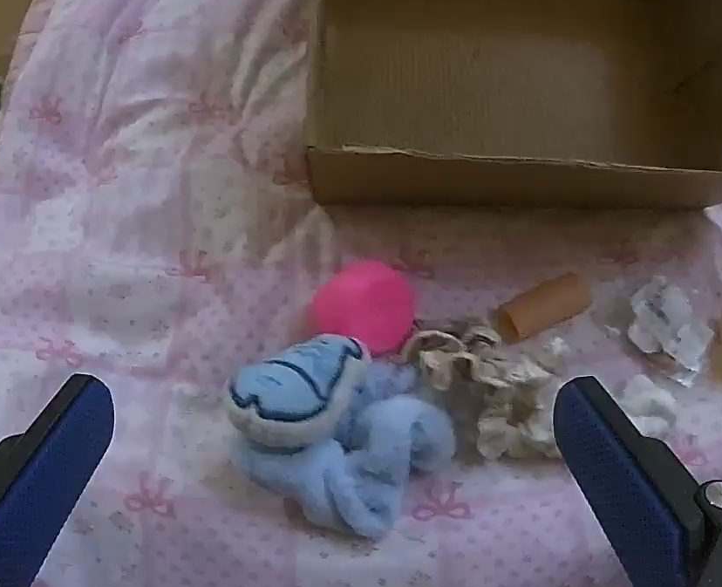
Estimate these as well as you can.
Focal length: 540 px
Q1. Estimate the camera's range to the spot at x=262, y=46. A rough figure will do. Don't use digits.
A1. three hundred fifty millimetres

Q2. Which has more distance from the camera: the spot at x=3, y=380 or the spot at x=16, y=216?
A2. the spot at x=16, y=216

Q3. In this image, which is closer: the spot at x=439, y=522 or the spot at x=499, y=17?
A3. the spot at x=439, y=522

Q4. distance the spot at x=262, y=46 and the spot at x=499, y=17
A rough figure will do. Don't use digits.
A4. one hundred seventy-two millimetres

